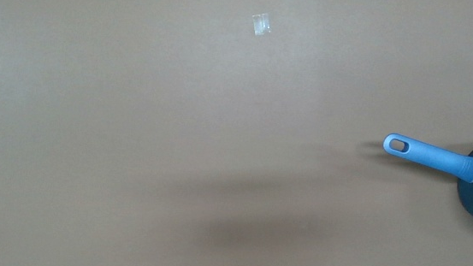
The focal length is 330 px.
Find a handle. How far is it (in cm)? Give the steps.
Position in the image: (465, 167)
Endpoints: (430, 167), (436, 146)
Span in pixels = sqrt((436 - 430)^2 + (167 - 146)^2) = 22 px
Physical span: about 3.0 cm
Distance from the camera = focal length * physical span / span in pixels = 330 * 3.0 / 22 = 45.0 cm
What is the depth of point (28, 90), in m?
0.559
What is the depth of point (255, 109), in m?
0.554
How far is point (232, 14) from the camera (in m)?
0.524
